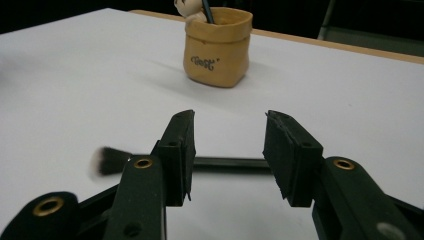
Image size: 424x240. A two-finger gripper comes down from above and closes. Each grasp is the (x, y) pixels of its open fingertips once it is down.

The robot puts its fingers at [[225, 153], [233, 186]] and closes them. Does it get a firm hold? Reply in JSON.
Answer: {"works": true}

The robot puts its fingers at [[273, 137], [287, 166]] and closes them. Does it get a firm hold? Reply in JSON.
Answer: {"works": false, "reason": "misses"}

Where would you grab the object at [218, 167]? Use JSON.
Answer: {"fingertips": [[230, 153], [230, 186]]}

